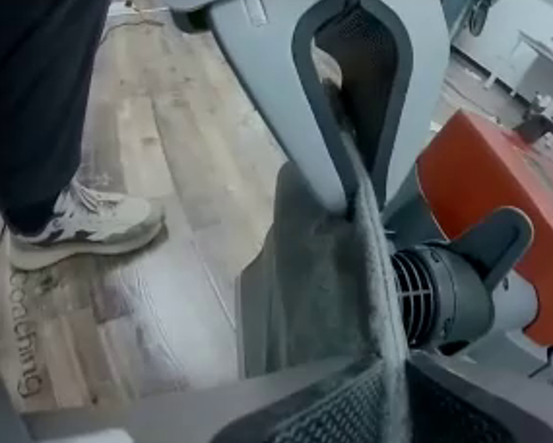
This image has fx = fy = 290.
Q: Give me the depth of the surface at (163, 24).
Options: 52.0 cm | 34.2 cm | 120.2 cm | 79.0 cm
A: 120.2 cm
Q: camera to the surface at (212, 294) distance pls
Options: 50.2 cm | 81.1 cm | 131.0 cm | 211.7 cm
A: 50.2 cm
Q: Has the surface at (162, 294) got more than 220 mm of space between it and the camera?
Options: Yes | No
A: Yes
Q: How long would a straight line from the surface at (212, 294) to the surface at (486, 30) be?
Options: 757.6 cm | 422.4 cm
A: 422.4 cm
